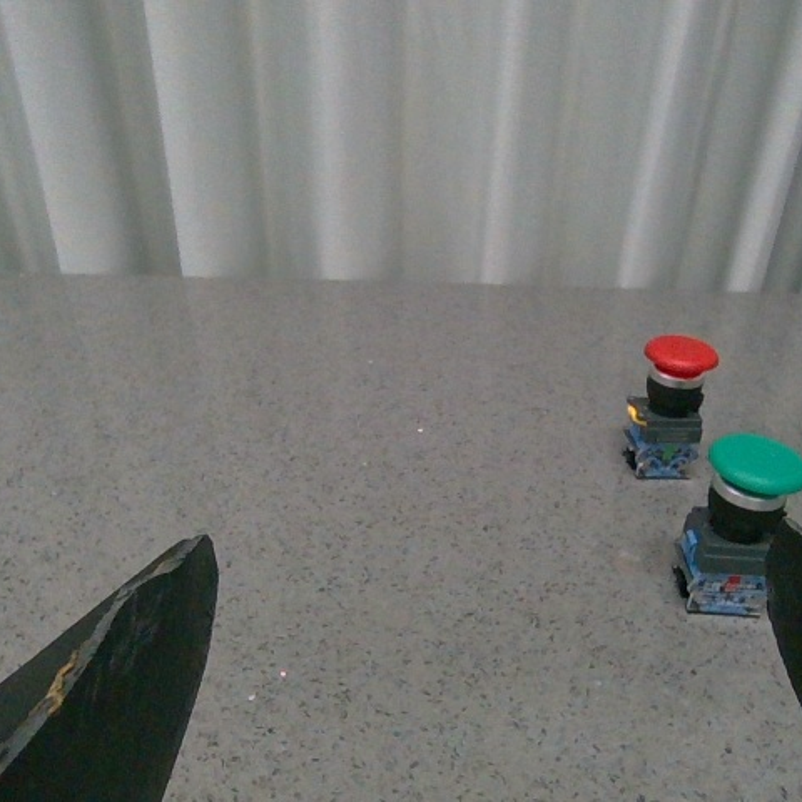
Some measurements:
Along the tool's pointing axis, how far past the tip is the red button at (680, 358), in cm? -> 23.0
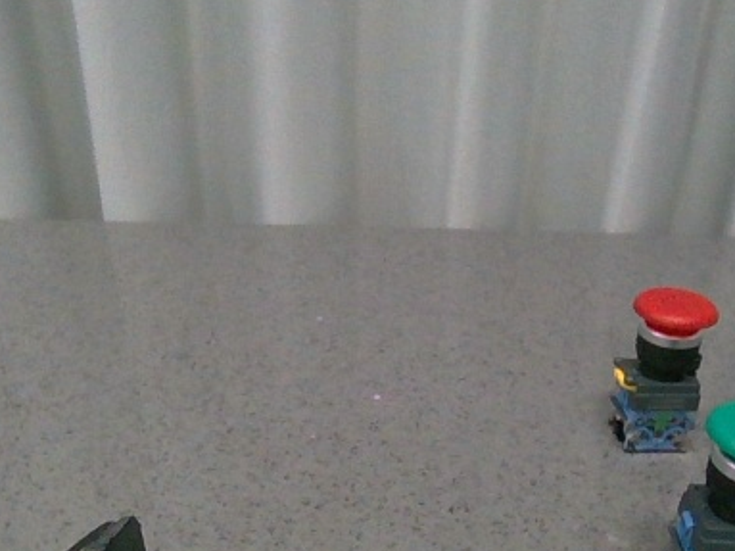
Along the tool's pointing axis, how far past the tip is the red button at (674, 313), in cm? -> 23.1
